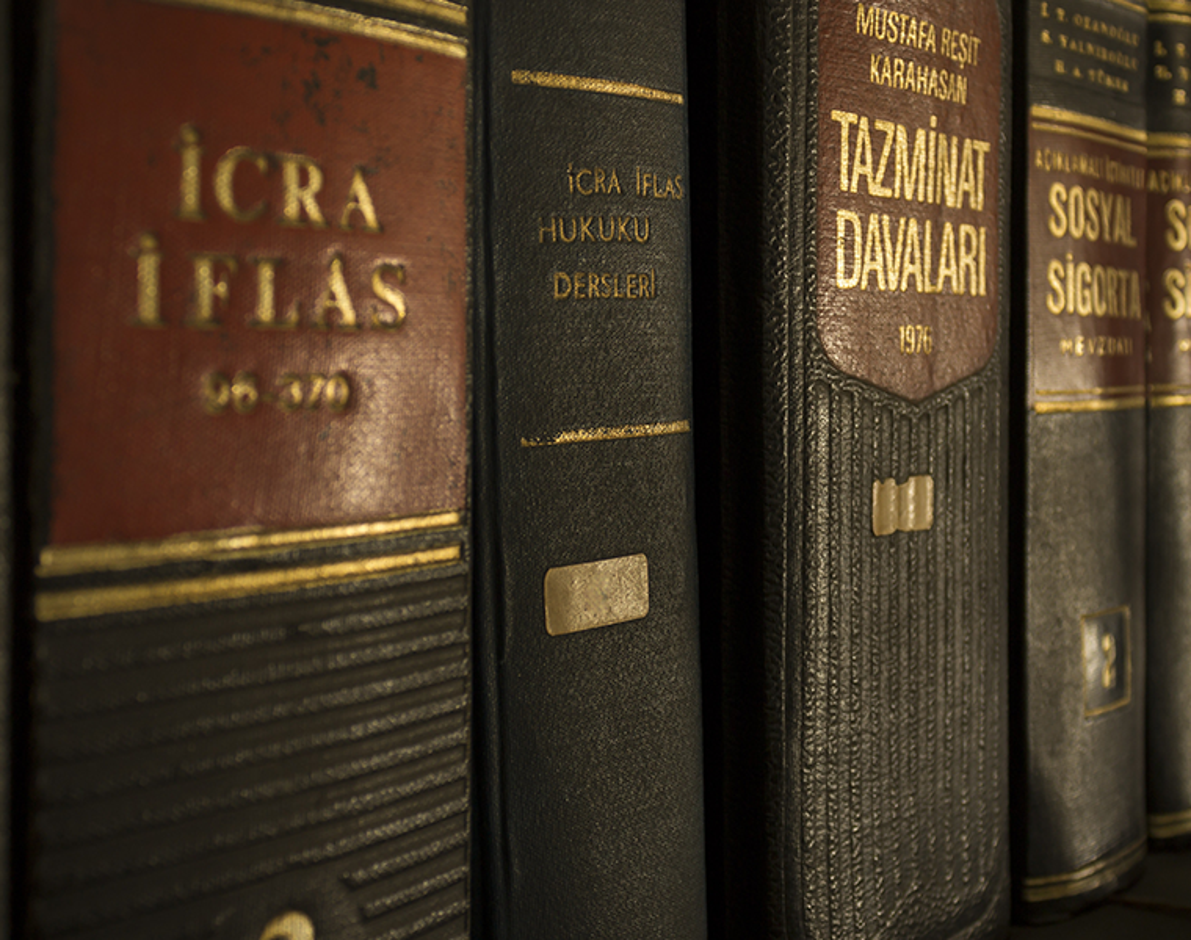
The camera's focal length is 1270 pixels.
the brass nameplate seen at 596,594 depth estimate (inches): 7.2
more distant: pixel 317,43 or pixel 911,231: pixel 911,231
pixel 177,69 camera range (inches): 5.3
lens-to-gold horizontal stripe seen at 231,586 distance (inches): 5.4
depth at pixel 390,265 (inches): 5.9
